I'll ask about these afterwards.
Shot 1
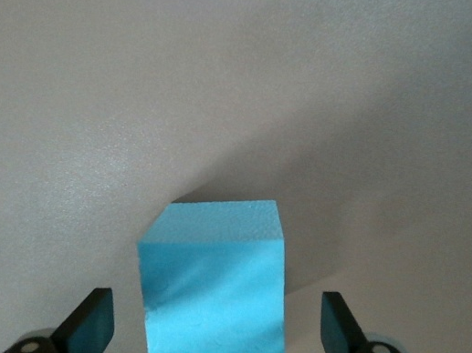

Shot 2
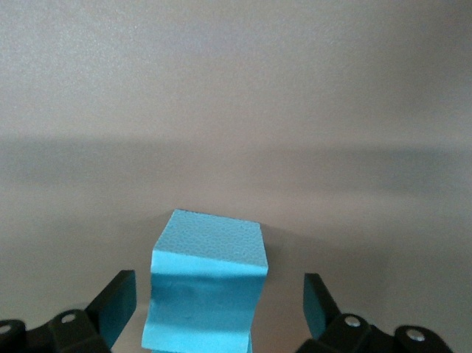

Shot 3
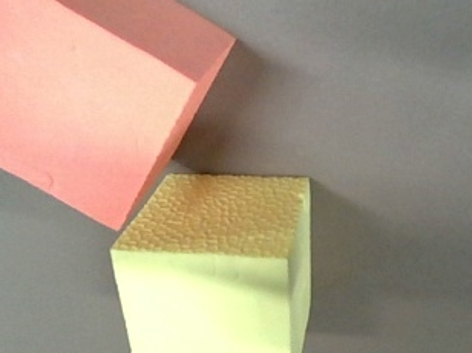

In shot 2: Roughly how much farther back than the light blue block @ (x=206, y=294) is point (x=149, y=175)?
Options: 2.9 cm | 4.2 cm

4.2 cm

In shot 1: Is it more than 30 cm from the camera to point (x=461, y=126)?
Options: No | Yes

No

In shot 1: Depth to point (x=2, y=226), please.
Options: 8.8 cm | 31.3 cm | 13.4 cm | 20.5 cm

20.5 cm

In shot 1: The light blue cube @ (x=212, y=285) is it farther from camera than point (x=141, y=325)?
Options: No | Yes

No

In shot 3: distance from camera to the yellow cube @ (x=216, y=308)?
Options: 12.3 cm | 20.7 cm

20.7 cm

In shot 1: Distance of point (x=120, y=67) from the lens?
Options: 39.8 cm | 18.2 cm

18.2 cm

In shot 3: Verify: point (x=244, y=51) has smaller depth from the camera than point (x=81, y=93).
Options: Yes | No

No

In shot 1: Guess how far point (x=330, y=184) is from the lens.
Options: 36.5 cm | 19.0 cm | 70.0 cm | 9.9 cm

19.0 cm

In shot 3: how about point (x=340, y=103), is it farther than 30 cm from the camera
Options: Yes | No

No

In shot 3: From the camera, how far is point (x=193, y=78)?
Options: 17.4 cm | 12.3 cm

17.4 cm

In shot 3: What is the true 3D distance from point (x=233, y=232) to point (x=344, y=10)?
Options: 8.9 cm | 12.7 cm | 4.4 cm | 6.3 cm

8.9 cm

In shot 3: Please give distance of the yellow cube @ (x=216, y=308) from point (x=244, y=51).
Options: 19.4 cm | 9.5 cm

9.5 cm

